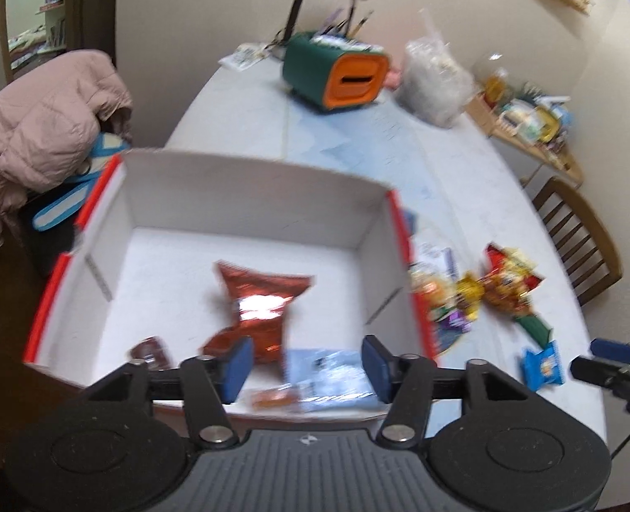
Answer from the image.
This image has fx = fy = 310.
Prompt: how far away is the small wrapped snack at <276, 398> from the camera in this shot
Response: About 24.2 cm

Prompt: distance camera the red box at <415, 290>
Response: About 23.9 cm

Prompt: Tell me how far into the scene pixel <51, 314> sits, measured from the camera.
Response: About 15.0 cm

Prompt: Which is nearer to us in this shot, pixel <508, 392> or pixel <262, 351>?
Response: Pixel <508, 392>

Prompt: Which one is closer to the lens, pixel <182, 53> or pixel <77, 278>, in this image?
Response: Pixel <77, 278>

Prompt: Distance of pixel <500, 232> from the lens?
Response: About 51.0 cm

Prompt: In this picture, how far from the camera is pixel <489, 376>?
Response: About 8.2 cm

